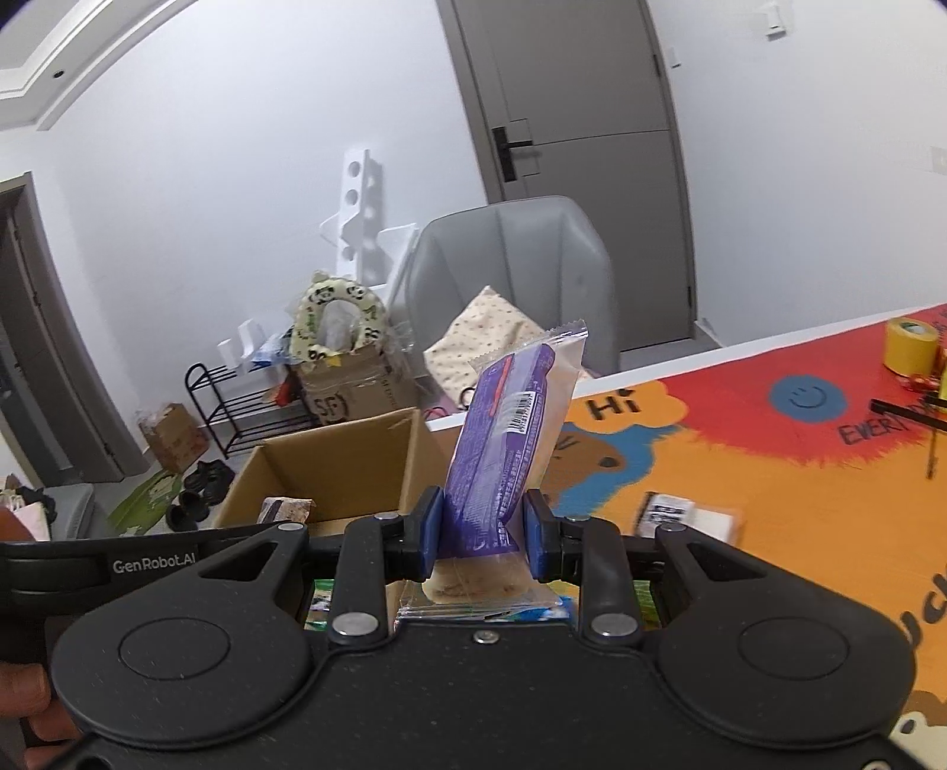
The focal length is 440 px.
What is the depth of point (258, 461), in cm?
34.5
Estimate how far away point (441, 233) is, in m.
1.010
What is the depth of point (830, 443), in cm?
31.8
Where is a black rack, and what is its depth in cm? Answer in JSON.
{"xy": [294, 418], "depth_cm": 204.9}
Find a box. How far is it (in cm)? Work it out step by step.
Position in the image: (360, 383)
Edge pixels: (306, 401), (408, 370)
Size in pixels = √((408 - 306)² + (401 - 370)²) = 107 px
Real size ≈ 45.8 cm
Depth = focal length × real size / size in pixels = 440 × 45.8 / 107 = 188.3 cm
